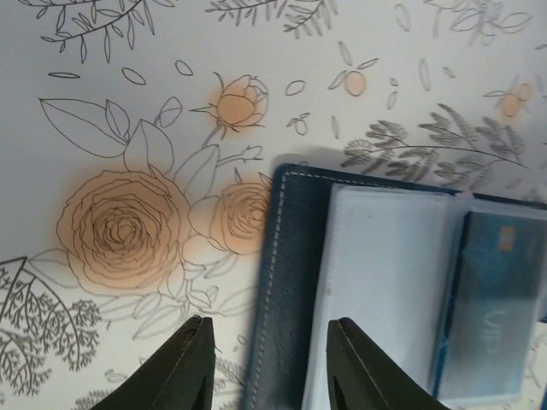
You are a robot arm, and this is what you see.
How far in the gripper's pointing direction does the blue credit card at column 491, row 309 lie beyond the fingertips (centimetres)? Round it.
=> 6
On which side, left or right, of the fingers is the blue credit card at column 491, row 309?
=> right
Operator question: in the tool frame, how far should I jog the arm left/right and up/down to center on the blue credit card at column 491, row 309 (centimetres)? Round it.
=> 10 to the right, then 4 down
